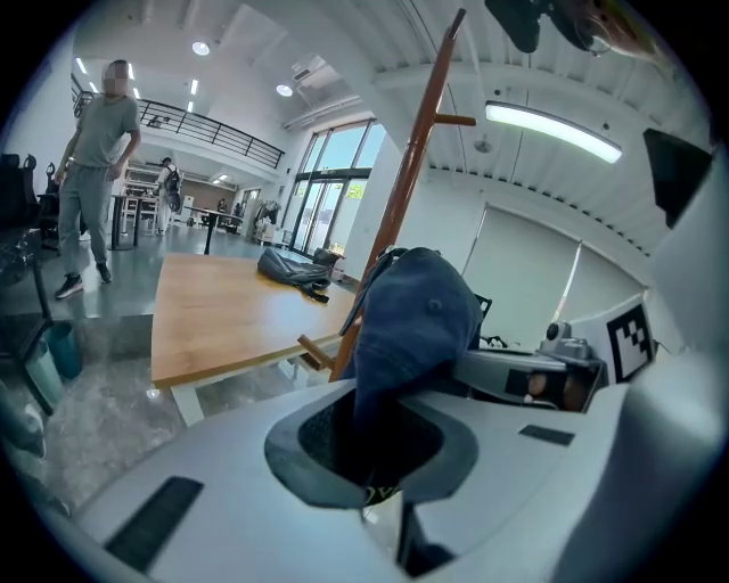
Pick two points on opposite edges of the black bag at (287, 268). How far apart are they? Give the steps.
Physical size ≈ 43.9 cm
Edges: (260, 256), (327, 286)
Size in the image = √((327 − 260)² + (286 − 256)²) = 73 px
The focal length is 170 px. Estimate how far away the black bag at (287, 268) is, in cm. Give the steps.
Depth = focal length × physical size ÷ size in the image = 170 × 43.9 ÷ 73 = 102.2 cm
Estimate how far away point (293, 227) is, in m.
5.281
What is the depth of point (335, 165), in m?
4.238
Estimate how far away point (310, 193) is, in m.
4.806
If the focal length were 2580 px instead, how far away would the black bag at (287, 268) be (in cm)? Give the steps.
Depth = focal length × physical size ÷ size in the image = 2580 × 43.9 ÷ 73 = 1551.5 cm
